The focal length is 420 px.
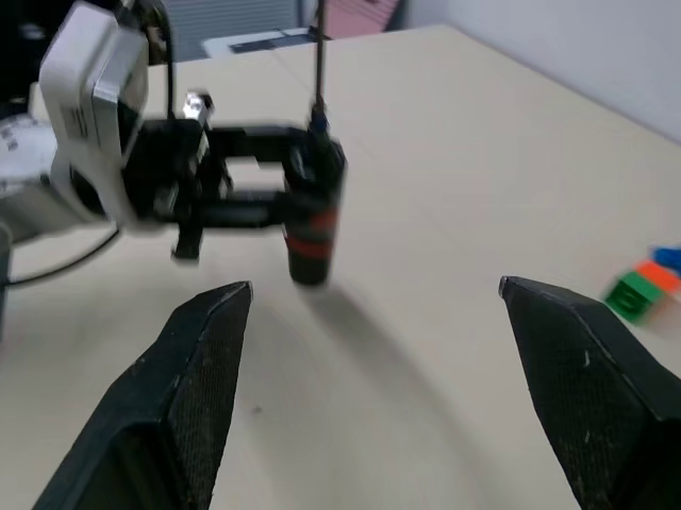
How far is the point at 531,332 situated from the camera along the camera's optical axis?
88mm

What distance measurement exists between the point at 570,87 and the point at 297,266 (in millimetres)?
627

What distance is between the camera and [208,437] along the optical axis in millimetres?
70

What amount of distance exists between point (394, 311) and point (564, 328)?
0.27 meters

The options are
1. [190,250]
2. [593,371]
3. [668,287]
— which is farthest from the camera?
[668,287]

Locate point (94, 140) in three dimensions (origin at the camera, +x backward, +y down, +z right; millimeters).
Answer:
(-165, -45, -96)

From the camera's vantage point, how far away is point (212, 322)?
7.5 centimetres

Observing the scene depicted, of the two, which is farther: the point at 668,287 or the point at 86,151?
the point at 668,287

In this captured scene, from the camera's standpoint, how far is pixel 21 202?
0.735 feet

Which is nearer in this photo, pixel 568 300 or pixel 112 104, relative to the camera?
pixel 568 300

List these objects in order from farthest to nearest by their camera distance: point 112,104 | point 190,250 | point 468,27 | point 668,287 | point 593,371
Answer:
point 468,27 → point 668,287 → point 190,250 → point 112,104 → point 593,371

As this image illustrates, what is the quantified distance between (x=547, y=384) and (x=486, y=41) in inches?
34.78

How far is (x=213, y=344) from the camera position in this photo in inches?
2.93

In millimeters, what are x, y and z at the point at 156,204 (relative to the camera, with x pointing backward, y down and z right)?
(-210, -25, -90)

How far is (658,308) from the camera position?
0.34 m

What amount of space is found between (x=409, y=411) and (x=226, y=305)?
23.4cm

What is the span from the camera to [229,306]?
8.5cm

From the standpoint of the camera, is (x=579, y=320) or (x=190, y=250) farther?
(x=190, y=250)

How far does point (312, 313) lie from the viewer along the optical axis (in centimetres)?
34.2

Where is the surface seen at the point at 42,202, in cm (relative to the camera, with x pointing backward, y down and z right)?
(-22.7, -2.9, -16.0)

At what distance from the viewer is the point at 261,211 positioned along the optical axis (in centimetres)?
21.7

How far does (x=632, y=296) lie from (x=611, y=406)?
33.3 centimetres
